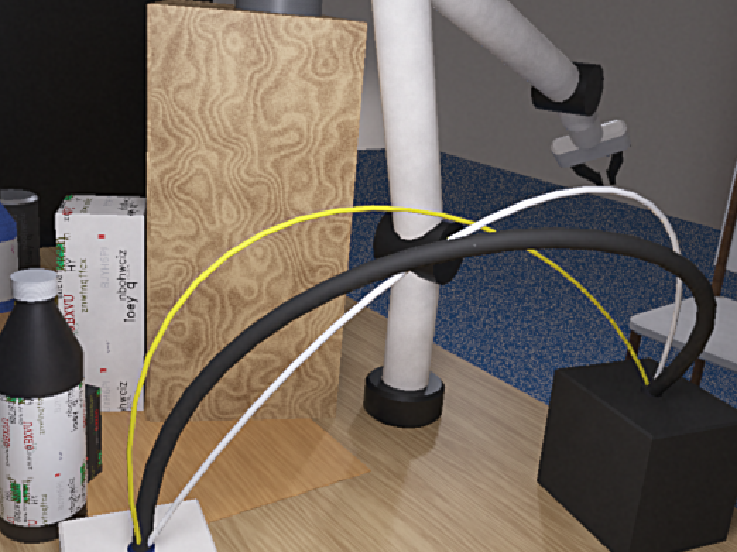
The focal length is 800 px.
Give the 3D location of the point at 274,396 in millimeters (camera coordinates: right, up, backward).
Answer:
(-91, -116, -783)

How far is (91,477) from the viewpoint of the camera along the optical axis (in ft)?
2.19

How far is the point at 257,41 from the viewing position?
0.67m

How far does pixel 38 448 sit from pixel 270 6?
1.497 feet

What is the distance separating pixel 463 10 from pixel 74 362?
1.424ft

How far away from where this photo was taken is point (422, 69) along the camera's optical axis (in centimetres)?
65.9

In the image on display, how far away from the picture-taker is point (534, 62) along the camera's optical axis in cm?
83.5

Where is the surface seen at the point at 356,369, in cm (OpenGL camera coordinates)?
(-1.4, -10.6, -91.7)

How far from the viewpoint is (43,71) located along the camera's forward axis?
48.37 inches

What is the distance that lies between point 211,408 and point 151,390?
0.06 metres

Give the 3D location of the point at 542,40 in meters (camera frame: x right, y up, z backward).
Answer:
(0.182, 0.246, -0.831)

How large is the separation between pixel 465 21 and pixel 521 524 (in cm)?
43.9

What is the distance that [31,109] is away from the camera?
4.055 ft

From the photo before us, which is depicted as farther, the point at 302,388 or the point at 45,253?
the point at 45,253

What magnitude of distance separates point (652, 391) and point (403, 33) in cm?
35.0

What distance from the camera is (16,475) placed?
0.57 meters

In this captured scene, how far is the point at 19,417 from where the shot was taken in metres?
0.56

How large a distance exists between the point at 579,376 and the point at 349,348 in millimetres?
357

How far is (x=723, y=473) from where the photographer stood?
2.072ft
